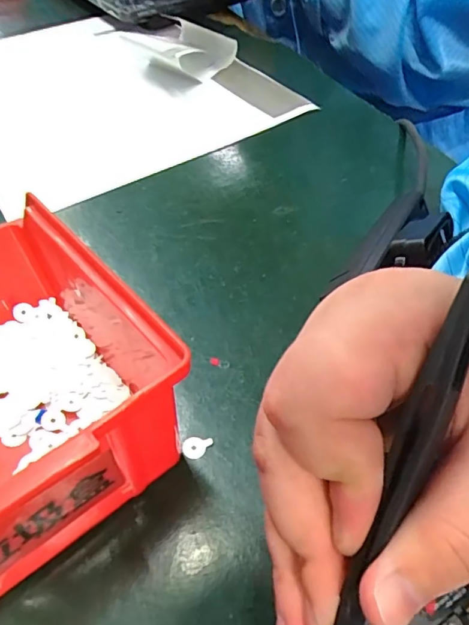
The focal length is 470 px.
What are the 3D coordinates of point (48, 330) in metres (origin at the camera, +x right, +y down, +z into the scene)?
(-0.086, 0.008, 0.216)

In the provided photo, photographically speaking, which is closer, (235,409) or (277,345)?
(235,409)

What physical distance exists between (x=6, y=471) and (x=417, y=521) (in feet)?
0.472

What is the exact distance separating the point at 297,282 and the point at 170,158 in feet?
0.868

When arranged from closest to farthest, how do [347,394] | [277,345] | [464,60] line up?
[347,394], [277,345], [464,60]

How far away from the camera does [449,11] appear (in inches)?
15.47

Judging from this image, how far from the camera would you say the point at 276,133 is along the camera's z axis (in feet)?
1.136

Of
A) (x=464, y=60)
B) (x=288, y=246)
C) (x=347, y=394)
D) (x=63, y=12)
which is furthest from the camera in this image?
(x=63, y=12)

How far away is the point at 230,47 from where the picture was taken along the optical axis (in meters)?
0.408

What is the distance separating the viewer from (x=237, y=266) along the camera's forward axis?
0.254m

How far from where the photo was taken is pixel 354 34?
0.454 metres

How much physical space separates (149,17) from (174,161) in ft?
0.472

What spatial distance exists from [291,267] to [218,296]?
0.147 feet

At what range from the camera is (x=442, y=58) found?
0.421m

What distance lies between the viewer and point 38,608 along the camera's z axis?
151 mm

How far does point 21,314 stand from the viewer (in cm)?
21.9

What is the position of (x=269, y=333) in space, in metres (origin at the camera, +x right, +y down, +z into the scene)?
(0.017, 0.010, 0.226)

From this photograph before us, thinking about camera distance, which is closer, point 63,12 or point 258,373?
point 258,373

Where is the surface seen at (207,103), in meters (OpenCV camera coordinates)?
(-0.022, -0.175, 0.393)

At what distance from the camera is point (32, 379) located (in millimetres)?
197

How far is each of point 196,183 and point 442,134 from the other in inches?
15.98

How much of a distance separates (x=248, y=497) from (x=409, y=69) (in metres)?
0.439

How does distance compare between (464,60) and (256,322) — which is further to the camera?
(464,60)
